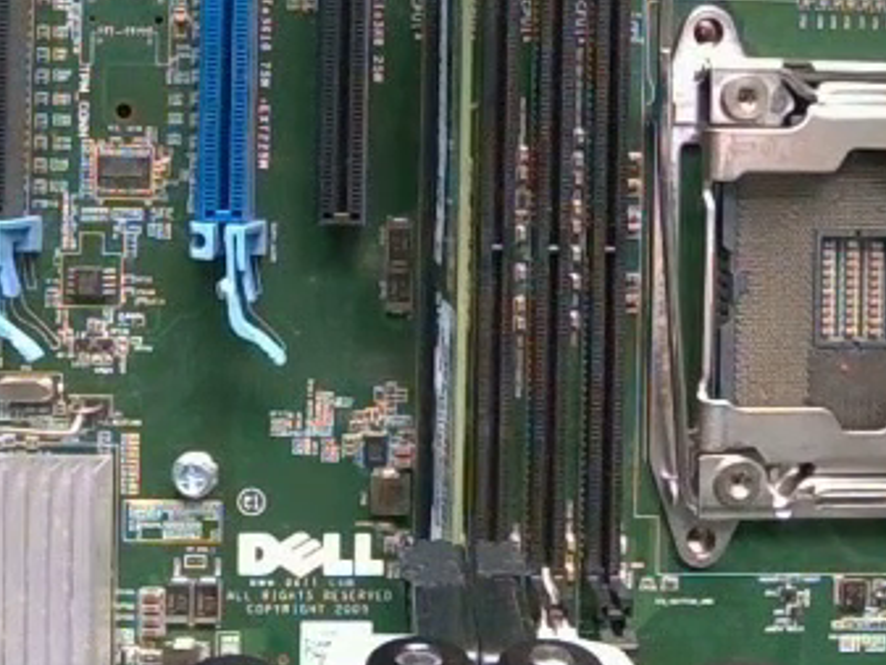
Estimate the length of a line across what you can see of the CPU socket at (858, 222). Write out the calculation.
Real size: about 8.4 cm
Edge pixels: (858, 64), (858, 516)
Apparent size = 516 - 64 = 452 px
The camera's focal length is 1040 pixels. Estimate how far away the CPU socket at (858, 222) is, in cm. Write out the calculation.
Depth = focal length * real size / apparent size = 1040 * 8.4 / 452 = 19.3 cm
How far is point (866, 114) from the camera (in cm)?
18.8
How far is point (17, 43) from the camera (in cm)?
18.5
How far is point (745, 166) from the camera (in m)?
0.186
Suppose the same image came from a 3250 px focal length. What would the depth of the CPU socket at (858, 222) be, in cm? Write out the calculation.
Depth = focal length * real size / apparent size = 3250 * 8.4 / 452 = 60.4 cm
